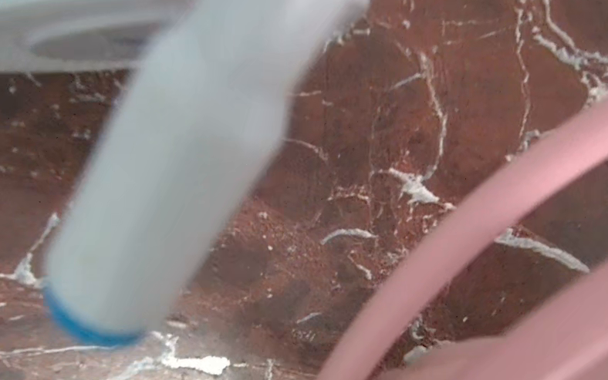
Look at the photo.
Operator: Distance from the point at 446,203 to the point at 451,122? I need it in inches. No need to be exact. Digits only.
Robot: 1
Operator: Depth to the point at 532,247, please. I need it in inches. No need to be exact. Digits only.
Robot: 7
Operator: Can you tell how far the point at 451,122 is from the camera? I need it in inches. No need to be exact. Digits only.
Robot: 7
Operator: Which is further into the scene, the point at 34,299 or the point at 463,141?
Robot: point at 463,141
